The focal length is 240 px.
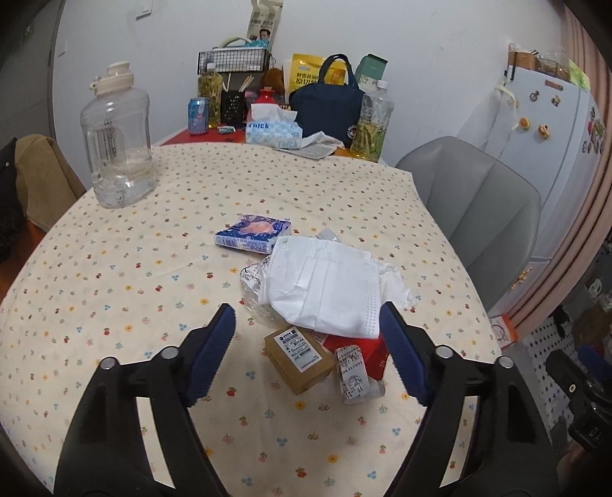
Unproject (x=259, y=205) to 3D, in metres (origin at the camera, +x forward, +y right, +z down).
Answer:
(0.340, -0.067, -0.058)

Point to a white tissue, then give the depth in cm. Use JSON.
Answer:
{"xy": [325, 285], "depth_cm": 17.3}

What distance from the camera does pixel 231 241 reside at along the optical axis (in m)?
0.242

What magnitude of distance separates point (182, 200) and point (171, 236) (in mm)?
89

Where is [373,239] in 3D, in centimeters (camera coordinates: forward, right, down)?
(32.3, 9.5, -0.8)

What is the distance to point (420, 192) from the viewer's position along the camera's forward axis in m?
0.636

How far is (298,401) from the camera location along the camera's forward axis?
0.490 feet

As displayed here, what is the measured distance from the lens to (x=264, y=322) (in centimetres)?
19.9

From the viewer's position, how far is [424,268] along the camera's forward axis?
293mm

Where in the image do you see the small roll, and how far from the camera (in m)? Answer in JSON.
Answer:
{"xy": [354, 373], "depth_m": 0.146}

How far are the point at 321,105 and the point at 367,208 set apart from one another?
390 mm

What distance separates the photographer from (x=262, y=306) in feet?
0.693

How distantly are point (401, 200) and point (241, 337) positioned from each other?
0.394 meters

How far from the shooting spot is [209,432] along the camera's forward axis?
116 millimetres

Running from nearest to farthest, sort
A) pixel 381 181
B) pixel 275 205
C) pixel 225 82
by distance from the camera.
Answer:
pixel 275 205 < pixel 381 181 < pixel 225 82

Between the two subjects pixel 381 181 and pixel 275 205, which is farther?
pixel 381 181

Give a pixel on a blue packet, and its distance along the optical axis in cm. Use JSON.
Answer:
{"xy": [254, 233], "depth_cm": 24.0}

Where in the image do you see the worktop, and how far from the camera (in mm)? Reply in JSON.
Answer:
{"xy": [115, 291], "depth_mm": 183}

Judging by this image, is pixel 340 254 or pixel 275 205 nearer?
pixel 340 254

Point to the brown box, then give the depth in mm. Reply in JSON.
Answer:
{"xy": [300, 354], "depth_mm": 154}

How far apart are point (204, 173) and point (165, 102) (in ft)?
2.594

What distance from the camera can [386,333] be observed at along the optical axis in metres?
0.100
